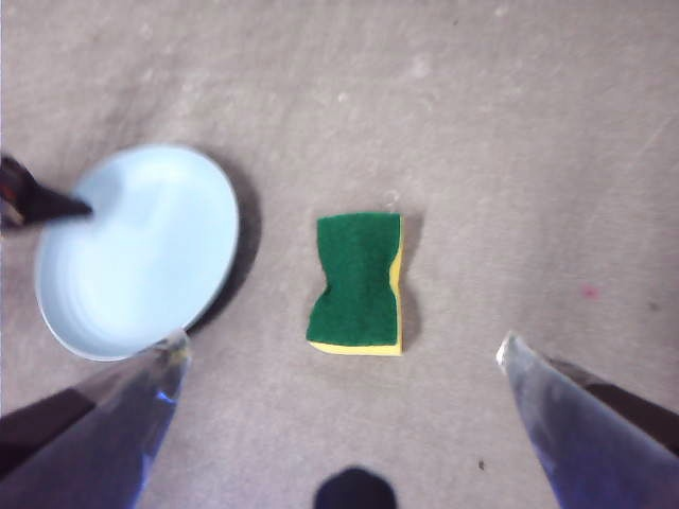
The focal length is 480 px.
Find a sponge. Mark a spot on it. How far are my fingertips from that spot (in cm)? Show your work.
Where the fingertips would meet: pixel (347, 345), depth ~ 13.4 cm
Sponge: pixel (357, 282), depth ~ 34.2 cm
Forward = object depth - fingertip depth = 34.2 - 13.4 = 20.8 cm
Right of the fingertips ~ 0.7 cm
Down from the fingertips ~ -0.5 cm
Total distance = sqrt(forward**2 + right**2 + down**2) = sqrt(20.8**2 + 0.7**2 + (-0.5)**2) = 20.8 cm
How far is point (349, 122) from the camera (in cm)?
43.9
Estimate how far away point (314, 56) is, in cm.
48.4
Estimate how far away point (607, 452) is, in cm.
8.6
